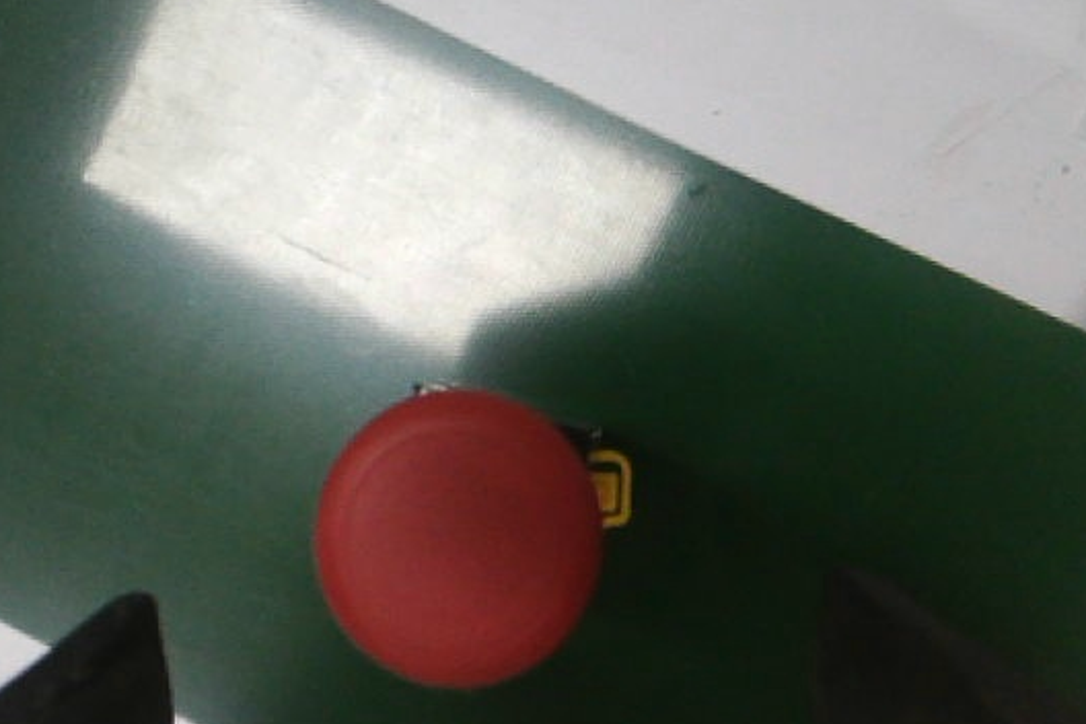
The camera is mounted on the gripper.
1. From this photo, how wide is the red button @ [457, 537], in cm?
I'd estimate 3.7 centimeters.
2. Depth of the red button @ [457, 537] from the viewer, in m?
Close to 0.125 meters.
